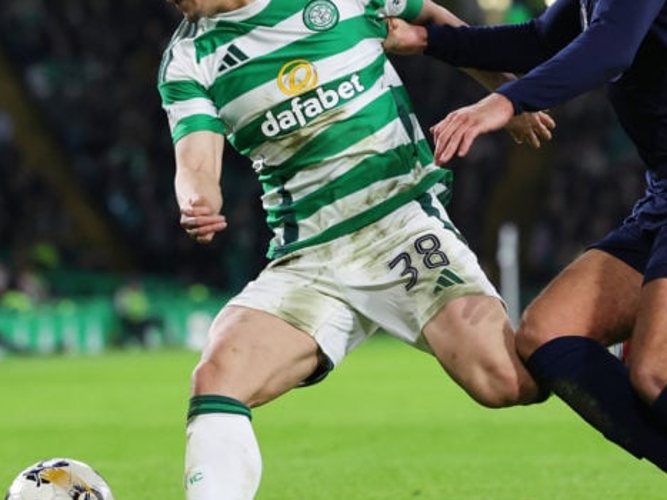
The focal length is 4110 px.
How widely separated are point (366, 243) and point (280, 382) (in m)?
0.52

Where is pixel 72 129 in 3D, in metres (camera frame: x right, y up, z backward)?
(-3.92, 1.81, -61.62)

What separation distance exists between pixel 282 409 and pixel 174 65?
1734 centimetres

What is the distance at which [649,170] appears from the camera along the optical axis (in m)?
11.9

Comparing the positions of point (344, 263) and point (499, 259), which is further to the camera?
point (499, 259)

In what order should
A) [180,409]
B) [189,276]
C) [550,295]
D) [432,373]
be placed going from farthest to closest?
1. [189,276]
2. [432,373]
3. [180,409]
4. [550,295]

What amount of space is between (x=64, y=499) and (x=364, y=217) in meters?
1.21

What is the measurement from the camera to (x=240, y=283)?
59.2 metres

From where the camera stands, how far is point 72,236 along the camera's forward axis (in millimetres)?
59700

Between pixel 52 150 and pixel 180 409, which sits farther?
pixel 52 150

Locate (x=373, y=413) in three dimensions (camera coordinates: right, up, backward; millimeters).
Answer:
(270, -1104, -27762)

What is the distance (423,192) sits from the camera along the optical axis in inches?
482

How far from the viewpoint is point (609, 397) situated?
1129cm

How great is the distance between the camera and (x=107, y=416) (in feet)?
89.7

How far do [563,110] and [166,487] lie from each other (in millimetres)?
45895

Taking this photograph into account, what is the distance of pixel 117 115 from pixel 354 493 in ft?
145

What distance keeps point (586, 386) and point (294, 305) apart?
3.27 ft

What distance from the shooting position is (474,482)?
18179 mm

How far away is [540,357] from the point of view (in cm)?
1144

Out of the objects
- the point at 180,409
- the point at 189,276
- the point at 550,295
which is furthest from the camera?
the point at 189,276

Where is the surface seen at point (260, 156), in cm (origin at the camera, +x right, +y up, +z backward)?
(-22, 28, -1215)

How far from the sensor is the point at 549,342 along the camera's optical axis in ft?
37.5
